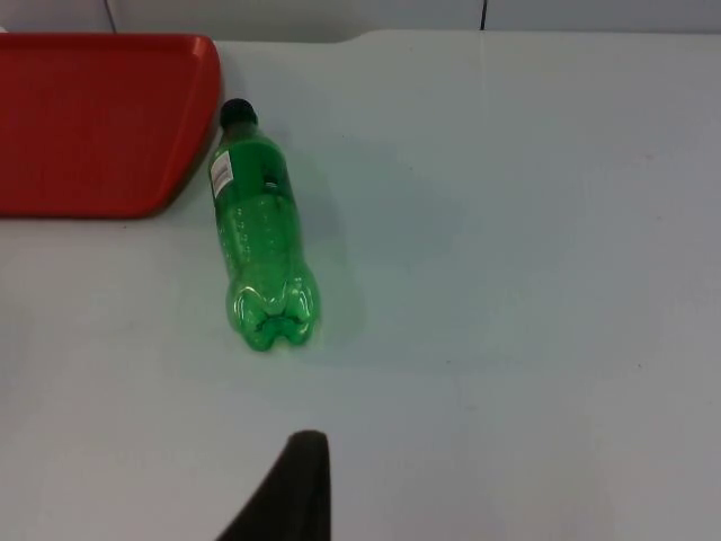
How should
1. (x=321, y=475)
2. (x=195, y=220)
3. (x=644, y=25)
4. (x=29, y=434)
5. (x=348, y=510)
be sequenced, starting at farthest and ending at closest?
(x=644, y=25) → (x=195, y=220) → (x=29, y=434) → (x=348, y=510) → (x=321, y=475)

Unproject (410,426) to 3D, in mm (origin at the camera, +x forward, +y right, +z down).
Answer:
(436, 33, 87)

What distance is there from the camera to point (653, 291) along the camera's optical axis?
50.5 cm

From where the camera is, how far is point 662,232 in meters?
0.542

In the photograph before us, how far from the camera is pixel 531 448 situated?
1.399 ft

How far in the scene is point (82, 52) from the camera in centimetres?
70.9

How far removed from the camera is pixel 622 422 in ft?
1.435

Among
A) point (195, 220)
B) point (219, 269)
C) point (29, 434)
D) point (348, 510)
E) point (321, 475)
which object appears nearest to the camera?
point (321, 475)

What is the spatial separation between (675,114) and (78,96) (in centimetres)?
55.9

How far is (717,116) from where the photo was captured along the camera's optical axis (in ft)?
2.083

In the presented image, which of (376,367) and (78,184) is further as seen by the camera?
(78,184)

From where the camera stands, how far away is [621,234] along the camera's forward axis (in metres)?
0.541

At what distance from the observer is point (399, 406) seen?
446 mm

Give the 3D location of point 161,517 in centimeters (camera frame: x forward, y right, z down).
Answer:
(40.2, -11.5, 13.2)

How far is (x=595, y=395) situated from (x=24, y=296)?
409 mm

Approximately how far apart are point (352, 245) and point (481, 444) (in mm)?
190

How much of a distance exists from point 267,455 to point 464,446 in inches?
4.81

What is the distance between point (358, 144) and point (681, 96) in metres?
0.312

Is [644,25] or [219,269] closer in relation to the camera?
[219,269]

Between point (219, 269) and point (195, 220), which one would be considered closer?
point (219, 269)

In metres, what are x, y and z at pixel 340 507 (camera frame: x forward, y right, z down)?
(0.404, -0.011, 0.128)

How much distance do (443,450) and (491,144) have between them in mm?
304

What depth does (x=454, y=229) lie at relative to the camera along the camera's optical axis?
548 millimetres
